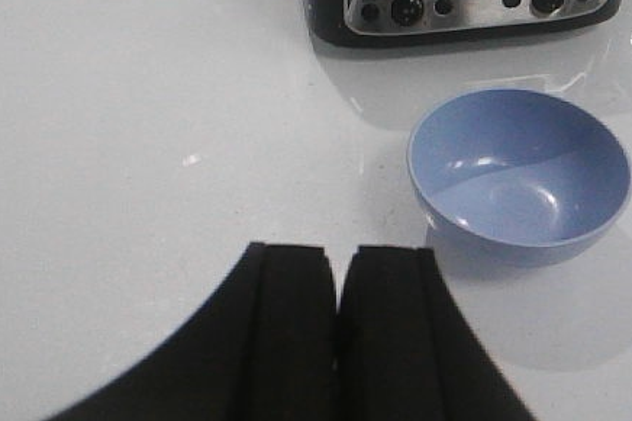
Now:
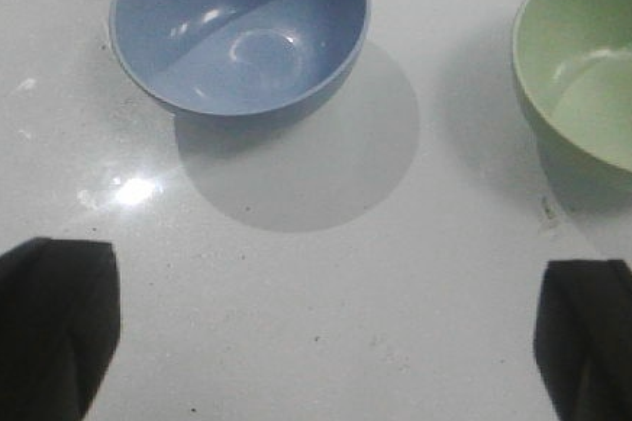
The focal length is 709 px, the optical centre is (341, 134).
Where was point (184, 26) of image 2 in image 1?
[459, 164]
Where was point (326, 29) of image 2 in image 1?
[580, 199]
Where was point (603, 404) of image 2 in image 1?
on the gripper
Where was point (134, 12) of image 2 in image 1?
[425, 143]
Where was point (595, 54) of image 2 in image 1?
out of view
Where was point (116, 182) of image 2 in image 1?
hidden
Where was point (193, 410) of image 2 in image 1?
out of view
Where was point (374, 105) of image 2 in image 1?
[611, 276]
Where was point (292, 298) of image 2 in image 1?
hidden
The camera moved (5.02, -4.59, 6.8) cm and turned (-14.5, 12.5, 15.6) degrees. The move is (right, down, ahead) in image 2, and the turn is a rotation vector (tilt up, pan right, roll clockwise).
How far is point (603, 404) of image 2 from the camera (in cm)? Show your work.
Same point in image 1: it moves with the camera, so can't triangulate
Estimated depth: about 8.4 cm
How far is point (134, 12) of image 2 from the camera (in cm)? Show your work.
Same point in image 1: (425, 143)
Lens distortion: small
Corrected for the turn = (425, 143) rotated by (14.5, -12.5, -15.6) degrees = (245, -41)
Disparity in x = 245 - 134 = 111 px
Pixels from centre = 245 - 341 = -96 px
Depth = (focal length * move right - pixels from centre * move ahead) / disparity = (709 * 5.02 - (-96) * 6.8) / 111 = (3559.18 - (-652.8)) / 111 = 4211.98 / 111 = 37.9 cm
